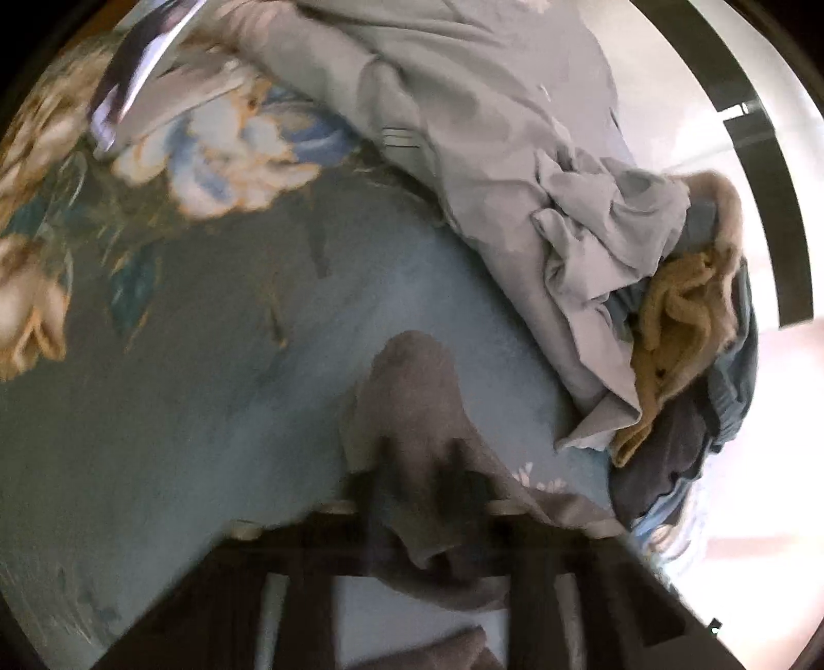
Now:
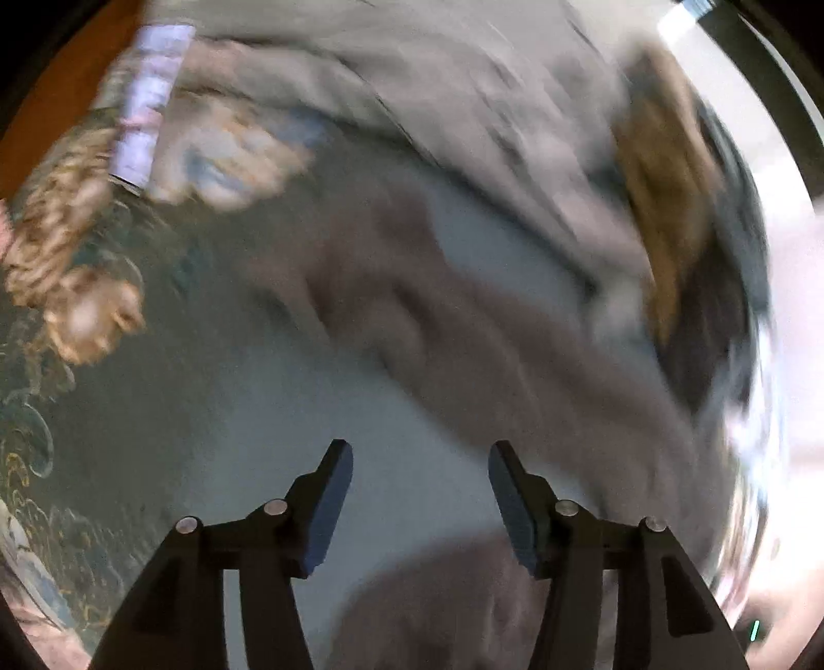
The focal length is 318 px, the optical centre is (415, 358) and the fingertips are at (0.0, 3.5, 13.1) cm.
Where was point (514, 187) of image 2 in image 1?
[536, 289]
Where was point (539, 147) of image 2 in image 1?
[582, 257]
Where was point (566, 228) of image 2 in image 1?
[573, 350]
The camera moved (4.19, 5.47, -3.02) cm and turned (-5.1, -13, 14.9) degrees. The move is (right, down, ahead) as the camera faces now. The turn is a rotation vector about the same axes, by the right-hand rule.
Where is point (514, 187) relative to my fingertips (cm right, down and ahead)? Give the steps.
Same point in image 1: (536, 289)
Lens distortion: too large to triangulate
Estimated depth ≈ 22.0 cm
Right of the camera ≈ 8.0 cm
Down from the camera ≈ -13.7 cm
Offset = (right, down, depth) - fingertips = (8.0, -13.7, 22.0) - (0.0, 3.5, 13.1) = (8.0, -17.2, 8.9) cm
Between the fingers? no
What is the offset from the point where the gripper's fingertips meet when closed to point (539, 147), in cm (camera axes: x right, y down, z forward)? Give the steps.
Same point in image 1: (582, 257)
Lens distortion: too large to triangulate
Estimated depth ≈ 20.0 cm
Right of the camera ≈ 10.0 cm
Down from the camera ≈ -17.0 cm
Offset = (right, down, depth) - fingertips = (10.0, -17.0, 20.0) - (0.0, 3.5, 13.1) = (10.0, -20.5, 6.9) cm
Between the fingers? no
